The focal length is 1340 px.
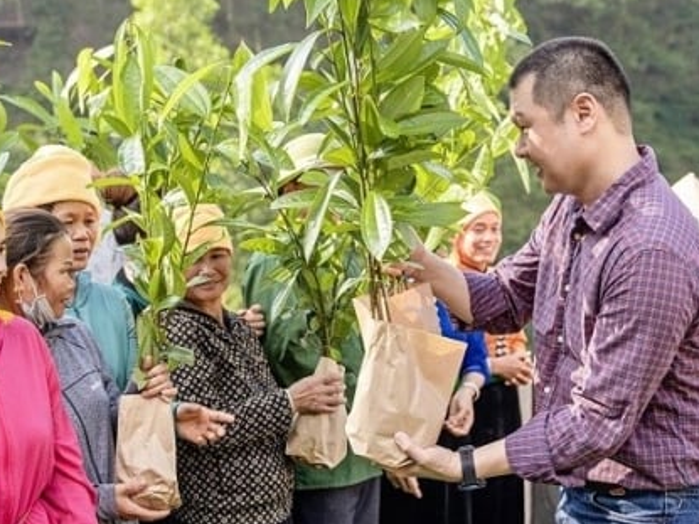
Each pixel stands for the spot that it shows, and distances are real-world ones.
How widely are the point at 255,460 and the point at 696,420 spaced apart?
1.02 m

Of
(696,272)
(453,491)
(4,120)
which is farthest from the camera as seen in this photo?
(453,491)

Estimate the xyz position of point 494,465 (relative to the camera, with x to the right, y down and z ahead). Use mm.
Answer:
(238, 335, 2197)

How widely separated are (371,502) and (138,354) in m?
0.93

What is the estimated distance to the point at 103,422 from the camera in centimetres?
257

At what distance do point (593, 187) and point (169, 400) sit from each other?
89 cm

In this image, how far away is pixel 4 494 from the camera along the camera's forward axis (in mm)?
2163

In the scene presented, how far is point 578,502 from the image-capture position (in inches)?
90.0

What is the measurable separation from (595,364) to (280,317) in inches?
41.6

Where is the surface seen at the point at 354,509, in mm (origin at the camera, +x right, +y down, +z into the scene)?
(12, 587, 3169)

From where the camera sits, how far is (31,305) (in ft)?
8.32

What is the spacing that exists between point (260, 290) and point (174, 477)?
2.23 ft

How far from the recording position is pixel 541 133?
85.6 inches

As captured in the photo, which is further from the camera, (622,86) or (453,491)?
(453,491)

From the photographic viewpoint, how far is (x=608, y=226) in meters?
2.19

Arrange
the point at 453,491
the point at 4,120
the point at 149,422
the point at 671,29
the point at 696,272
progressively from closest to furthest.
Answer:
1. the point at 696,272
2. the point at 149,422
3. the point at 4,120
4. the point at 453,491
5. the point at 671,29

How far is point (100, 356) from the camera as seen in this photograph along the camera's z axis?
8.69ft

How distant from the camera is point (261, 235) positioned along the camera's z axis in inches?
106

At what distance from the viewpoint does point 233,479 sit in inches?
110

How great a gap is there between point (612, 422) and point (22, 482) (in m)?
0.96

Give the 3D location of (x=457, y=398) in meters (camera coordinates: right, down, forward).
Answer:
(0.26, 0.33, 3.22)

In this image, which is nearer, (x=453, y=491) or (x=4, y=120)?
(x=4, y=120)

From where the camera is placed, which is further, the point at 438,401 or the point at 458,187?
the point at 458,187
